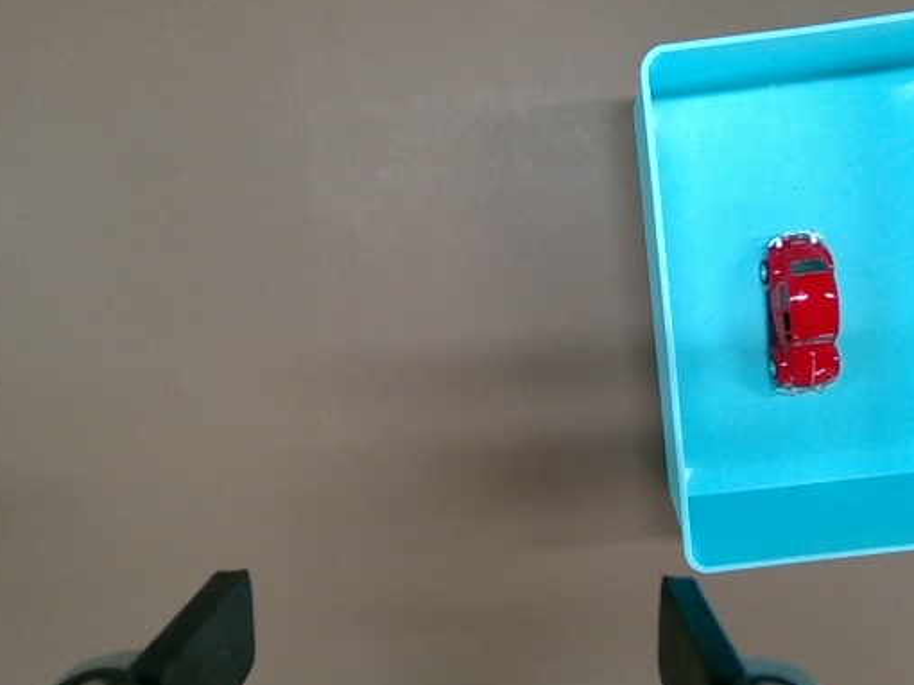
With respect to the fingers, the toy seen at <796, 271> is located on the right.
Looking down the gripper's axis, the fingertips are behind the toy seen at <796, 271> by 31.5 centimeters.
